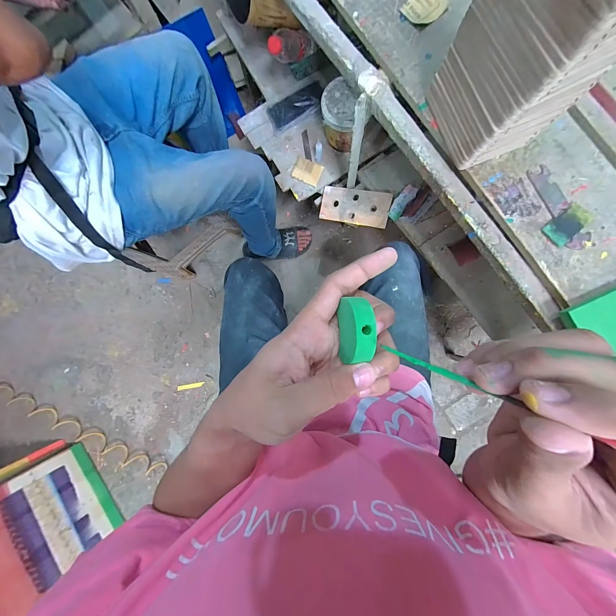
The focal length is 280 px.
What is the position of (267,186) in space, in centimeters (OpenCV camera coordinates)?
(-9.6, -29.0, 66.8)

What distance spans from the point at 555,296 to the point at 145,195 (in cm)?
73.8

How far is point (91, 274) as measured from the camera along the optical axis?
3.938 ft

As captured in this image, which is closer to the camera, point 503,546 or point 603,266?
point 503,546

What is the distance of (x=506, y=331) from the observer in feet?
2.248

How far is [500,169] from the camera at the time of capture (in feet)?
1.437

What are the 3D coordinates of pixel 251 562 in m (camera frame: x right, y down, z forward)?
(-0.036, 0.164, 0.180)

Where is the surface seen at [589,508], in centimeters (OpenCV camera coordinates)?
(11.5, 8.2, 11.4)

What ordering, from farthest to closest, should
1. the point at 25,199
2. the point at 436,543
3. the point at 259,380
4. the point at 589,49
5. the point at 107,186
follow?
the point at 107,186 > the point at 25,199 > the point at 589,49 > the point at 436,543 > the point at 259,380

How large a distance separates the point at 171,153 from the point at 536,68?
2.061ft

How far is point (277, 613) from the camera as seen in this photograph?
0.152 meters

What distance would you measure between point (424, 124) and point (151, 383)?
126.8cm

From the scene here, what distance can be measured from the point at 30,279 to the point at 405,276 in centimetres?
156.8

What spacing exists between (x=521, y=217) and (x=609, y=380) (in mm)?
435

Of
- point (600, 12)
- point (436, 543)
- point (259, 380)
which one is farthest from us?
point (600, 12)

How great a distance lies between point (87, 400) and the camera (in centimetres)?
118.8

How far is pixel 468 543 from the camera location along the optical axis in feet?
0.690

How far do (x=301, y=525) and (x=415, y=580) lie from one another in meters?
0.081

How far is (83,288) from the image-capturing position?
1.233m

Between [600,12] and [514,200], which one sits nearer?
[600,12]

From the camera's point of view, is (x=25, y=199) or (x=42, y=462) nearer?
(x=25, y=199)

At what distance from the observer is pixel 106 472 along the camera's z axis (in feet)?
3.749

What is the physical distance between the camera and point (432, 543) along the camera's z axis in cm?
19.9
